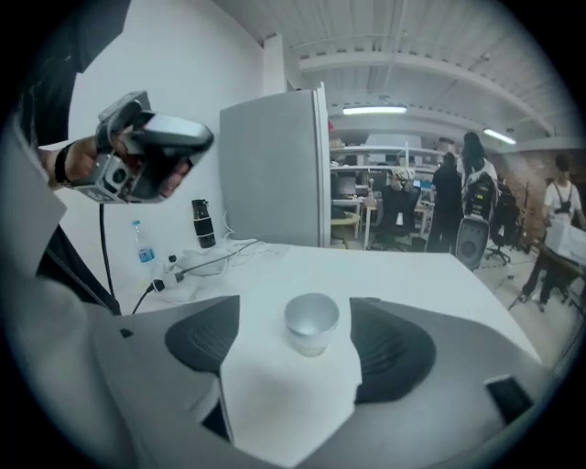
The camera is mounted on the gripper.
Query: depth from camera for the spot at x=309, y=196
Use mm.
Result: approximately 621 millimetres
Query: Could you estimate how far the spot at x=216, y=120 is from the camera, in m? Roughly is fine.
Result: approximately 0.66 metres
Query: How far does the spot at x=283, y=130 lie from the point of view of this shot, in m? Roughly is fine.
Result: approximately 0.55 metres
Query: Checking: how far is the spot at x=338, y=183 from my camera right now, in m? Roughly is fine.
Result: approximately 2.67 metres
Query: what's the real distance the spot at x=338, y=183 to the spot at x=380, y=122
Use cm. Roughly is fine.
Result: approximately 204 centimetres
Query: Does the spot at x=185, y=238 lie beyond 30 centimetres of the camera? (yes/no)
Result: yes
